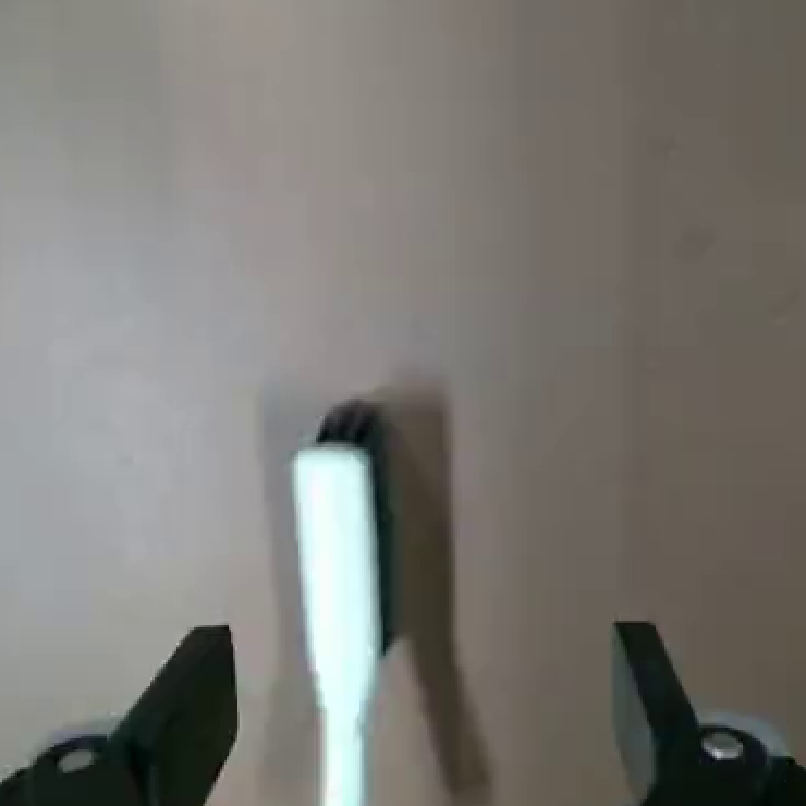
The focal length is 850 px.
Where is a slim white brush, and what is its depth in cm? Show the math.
Pixel: (334, 497)
Endpoints: (310, 657), (380, 653)
Size in pixels = sqrt((380 - 310)^2 + (657 - 653)^2) = 70 px
Actual size: about 3.8 cm
Distance = focal length * actual size / size in pixels = 850 * 3.8 / 70 = 46.1 cm
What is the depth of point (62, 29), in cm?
43.9
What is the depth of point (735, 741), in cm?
10.0
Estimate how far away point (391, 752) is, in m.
0.508
